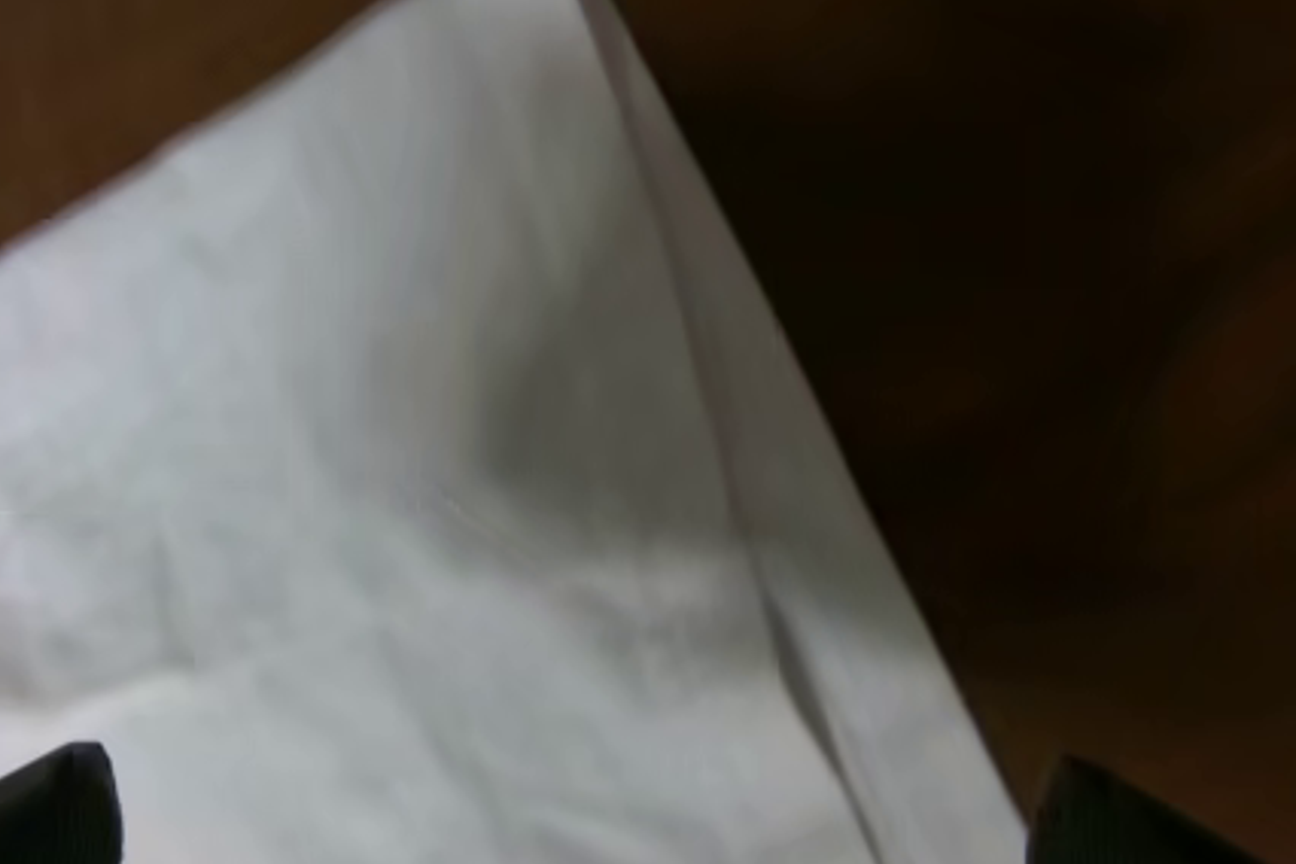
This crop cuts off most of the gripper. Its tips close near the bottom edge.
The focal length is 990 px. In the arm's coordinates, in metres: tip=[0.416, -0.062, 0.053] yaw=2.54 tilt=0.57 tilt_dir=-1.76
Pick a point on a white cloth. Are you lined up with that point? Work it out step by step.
White cloth: pixel (324, 494)
Where the gripper would land: (677, 722)
Offset right in the image ≈ -0.063 m
Offset up in the image ≈ 0.038 m
Image right, in the arm's axes = (cos(yaw), sin(yaw)) = (cos(2.54), sin(2.54)) = (-0.824, 0.566)
Image up, in the arm's axes = (-sin(yaw), cos(yaw)) = (-0.566, -0.824)
Move = offset right * image right + offset up * image up = -0.063 * (-0.824, 0.566) + 0.038 * (-0.566, -0.824) = (0.030, -0.067) m
Goal = tip + move = (0.416, -0.062) + (0.030, -0.067) = (0.446, -0.129) m
Length of the move = sqrt(0.030^2 + (-0.067)^2) = 0.073 m
Lined up (within 0.02 m)? 0.073 >= 0.02, so no
